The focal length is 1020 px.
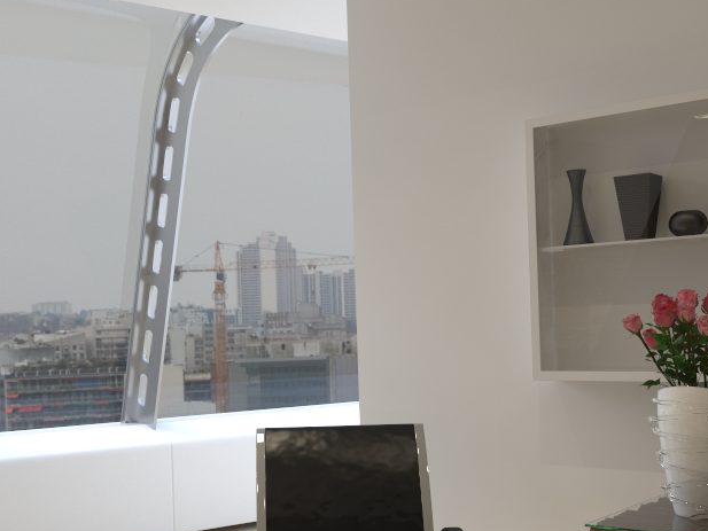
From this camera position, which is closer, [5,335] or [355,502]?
[355,502]

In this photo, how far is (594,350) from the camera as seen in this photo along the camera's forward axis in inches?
138

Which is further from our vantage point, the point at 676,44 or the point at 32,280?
the point at 32,280

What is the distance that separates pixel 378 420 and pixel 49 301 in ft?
9.01

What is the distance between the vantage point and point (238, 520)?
654 cm

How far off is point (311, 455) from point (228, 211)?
3.36m

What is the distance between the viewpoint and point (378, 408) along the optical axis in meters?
4.24

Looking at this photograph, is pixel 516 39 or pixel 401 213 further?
pixel 401 213

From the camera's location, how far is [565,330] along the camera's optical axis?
11.7 ft

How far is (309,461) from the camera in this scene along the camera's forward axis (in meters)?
3.68

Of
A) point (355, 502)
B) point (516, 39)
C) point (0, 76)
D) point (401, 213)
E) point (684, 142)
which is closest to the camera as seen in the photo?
point (684, 142)

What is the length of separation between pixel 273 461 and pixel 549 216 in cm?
131

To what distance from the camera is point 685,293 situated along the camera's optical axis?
302 cm

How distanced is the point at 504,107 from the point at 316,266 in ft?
11.8

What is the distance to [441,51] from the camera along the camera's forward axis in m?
4.11

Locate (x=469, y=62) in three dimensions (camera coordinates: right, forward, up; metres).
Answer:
(0.44, 4.03, 0.78)

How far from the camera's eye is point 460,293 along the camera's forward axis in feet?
13.2

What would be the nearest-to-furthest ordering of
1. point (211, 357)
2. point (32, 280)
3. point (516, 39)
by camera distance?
point (516, 39) → point (32, 280) → point (211, 357)

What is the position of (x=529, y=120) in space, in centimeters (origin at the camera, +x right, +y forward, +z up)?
(61, 368, 51)

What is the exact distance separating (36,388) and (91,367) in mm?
380

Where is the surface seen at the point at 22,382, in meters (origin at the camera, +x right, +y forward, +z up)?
(-2.04, 6.11, -0.72)

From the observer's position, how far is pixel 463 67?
4051 mm

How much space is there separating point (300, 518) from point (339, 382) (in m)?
4.20
